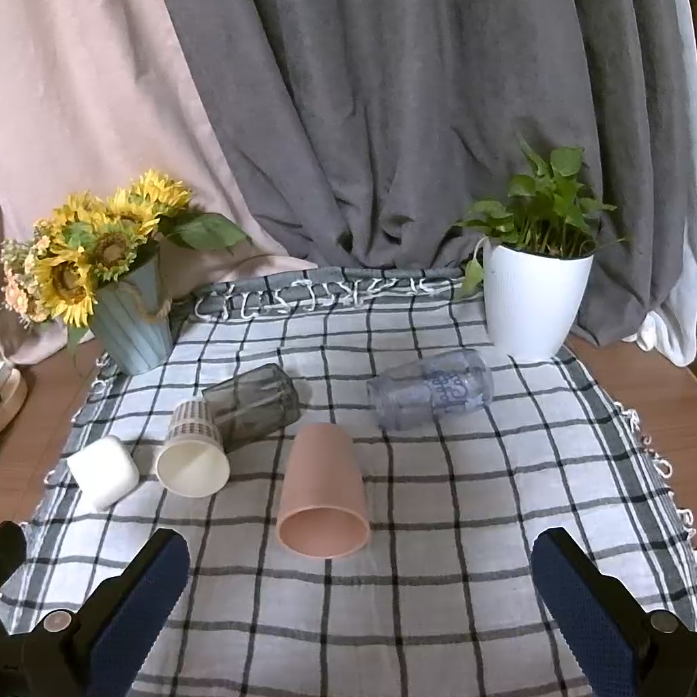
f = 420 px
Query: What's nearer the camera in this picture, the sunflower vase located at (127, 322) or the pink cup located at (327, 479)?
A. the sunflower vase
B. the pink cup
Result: B
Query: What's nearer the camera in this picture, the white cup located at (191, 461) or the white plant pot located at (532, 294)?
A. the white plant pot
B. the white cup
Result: B
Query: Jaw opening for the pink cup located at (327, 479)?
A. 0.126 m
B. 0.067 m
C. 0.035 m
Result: B
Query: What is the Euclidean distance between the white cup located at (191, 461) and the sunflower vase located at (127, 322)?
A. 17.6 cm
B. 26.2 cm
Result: B
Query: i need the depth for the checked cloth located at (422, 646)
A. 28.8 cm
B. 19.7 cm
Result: A
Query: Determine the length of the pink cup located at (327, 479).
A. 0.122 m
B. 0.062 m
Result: A
